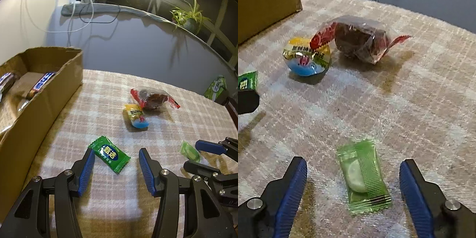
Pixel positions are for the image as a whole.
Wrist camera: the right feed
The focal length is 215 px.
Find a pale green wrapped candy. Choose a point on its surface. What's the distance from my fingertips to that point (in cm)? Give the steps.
Where the fingertips would meet: pixel (353, 168), depth ≈ 12.9 cm
Pale green wrapped candy: pixel (363, 176), depth ≈ 12.5 cm
Ahead = object depth - fingertip depth = 12.5 - 12.9 = -0.4 cm
Right of the fingertips ≈ 0.6 cm
Down from the fingertips ≈ 0.4 cm
Total distance = sqrt(ahead^2 + right^2 + down^2) = sqrt((-0.4)^2 + 0.6^2 + 0.4^2) = 0.8 cm
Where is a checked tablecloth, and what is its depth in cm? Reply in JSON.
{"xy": [470, 115], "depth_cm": 14.2}
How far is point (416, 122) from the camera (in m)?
0.146
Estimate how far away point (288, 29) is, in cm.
23.3
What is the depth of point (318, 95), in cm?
17.1
